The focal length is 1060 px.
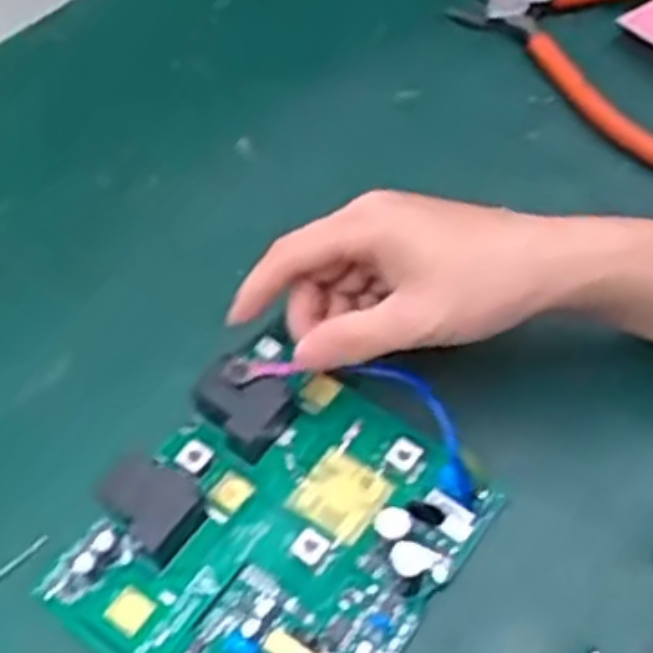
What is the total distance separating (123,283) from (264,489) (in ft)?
0.352

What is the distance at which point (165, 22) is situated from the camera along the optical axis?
521 mm

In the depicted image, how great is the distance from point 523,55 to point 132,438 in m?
0.262

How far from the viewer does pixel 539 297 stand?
36.6 cm

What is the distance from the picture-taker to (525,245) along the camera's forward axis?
0.368 meters

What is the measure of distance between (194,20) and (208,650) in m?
0.312

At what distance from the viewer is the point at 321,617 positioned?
0.365m

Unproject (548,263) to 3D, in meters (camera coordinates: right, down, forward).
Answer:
(0.077, -0.022, 0.365)

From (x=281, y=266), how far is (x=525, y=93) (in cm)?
17.8

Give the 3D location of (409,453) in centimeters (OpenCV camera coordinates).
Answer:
(3.0, 4.6, 38.9)

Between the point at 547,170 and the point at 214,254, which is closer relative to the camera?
the point at 214,254

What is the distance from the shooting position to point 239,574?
0.373 meters

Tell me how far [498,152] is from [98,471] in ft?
0.761

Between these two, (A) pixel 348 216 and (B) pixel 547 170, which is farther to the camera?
(B) pixel 547 170

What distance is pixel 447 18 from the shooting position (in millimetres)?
525

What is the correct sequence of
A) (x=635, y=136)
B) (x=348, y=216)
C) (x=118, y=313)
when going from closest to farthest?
(x=348, y=216), (x=118, y=313), (x=635, y=136)

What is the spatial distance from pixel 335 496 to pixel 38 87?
9.48 inches

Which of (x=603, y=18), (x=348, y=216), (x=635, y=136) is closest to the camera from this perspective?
(x=348, y=216)

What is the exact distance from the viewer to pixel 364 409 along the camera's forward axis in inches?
16.02

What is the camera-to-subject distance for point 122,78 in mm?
503

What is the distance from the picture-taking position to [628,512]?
0.391m

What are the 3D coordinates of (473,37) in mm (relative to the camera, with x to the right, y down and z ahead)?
(71, -141, 515)

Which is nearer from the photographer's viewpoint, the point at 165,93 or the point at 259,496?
the point at 259,496
